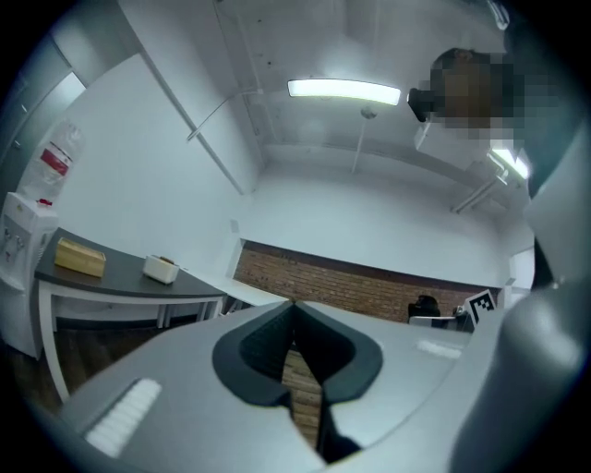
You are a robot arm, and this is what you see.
Q1. what depth is the spot at (x=265, y=150) at
A1. The camera is 2.13 m from the spot at (x=265, y=150).

Q2. Compare the spot at (x=219, y=195) with the spot at (x=254, y=209): which one is closer to the camera?
A2. The spot at (x=219, y=195) is nearer.

Q3. What's the distance from my viewpoint to the spot at (x=418, y=200)?
A3. Estimated at 1.71 m.

Q4. Which is the closer of the two, the spot at (x=392, y=272) or the spot at (x=241, y=266)?
A4. I'd say the spot at (x=392, y=272).

Q5. Determine whether the spot at (x=295, y=116) is positioned at a distance of less than 3.3 m from the camera.
A5. yes

